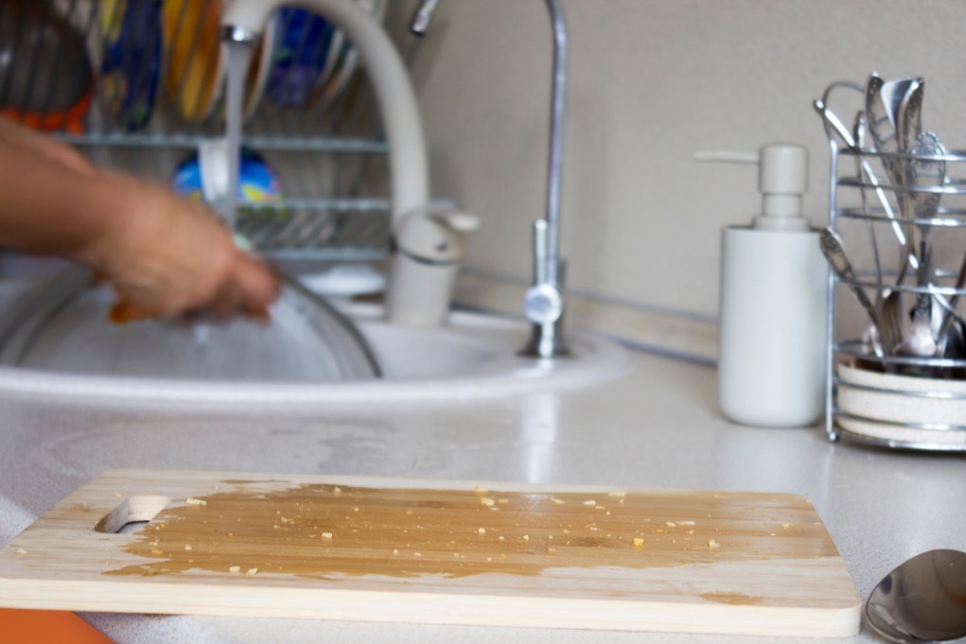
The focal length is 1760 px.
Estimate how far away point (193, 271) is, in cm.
103.4
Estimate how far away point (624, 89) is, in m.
1.317
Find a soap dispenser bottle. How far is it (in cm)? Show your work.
Location: (774, 303)
Opposite edges: (767, 426), (781, 144)
Span in pixels = √((781 - 767)² + (426 - 144)²) = 282 px
Physical span ≈ 16.1 cm
Distance from the camera = focal length · physical span / span in pixels = 1760 · 16.1 / 282 = 100.5 cm
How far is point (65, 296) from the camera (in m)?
1.301
